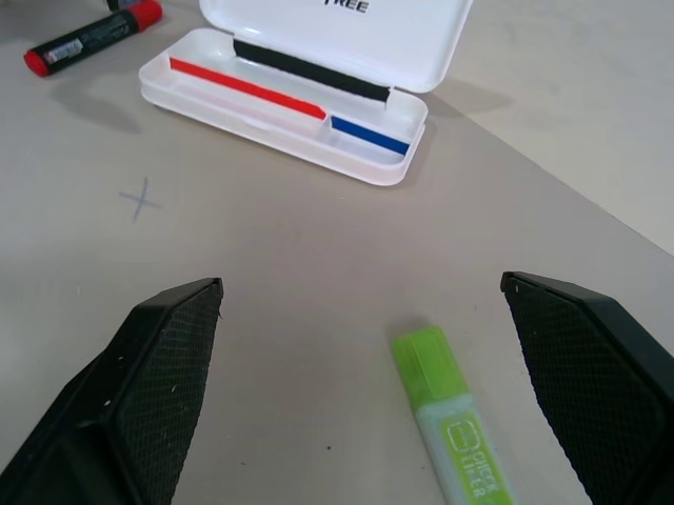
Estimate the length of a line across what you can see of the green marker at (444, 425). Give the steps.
Physical size ~ 2.5 cm
Endpoints: (423, 435), (477, 412)
Size in the image = sqrt((477 - 423)**2 + (435 - 412)**2) = 59 px
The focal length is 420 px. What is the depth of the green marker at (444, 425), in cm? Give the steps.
Depth = focal length * physical size / size in the image = 420 * 2.5 / 59 = 17.8 cm
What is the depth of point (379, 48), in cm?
28.6
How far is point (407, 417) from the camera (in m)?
0.187
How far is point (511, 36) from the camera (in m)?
0.397
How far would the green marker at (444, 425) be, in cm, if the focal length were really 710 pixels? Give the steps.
Depth = focal length * physical size / size in the image = 710 * 2.5 / 59 = 30.1 cm
